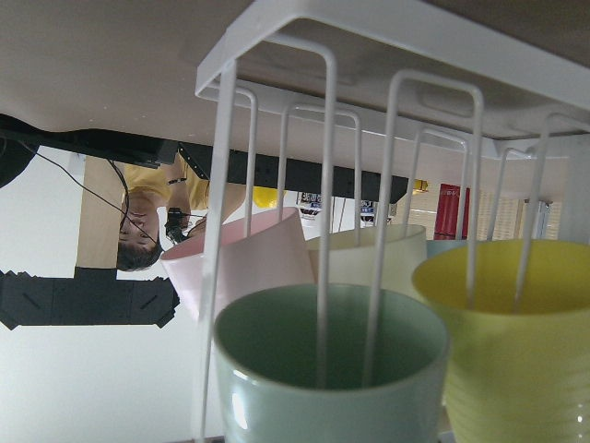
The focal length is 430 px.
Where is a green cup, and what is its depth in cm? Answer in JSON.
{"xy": [273, 403], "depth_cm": 10.6}
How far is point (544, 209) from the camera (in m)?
0.83
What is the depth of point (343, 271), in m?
0.22
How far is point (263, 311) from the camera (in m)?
0.16
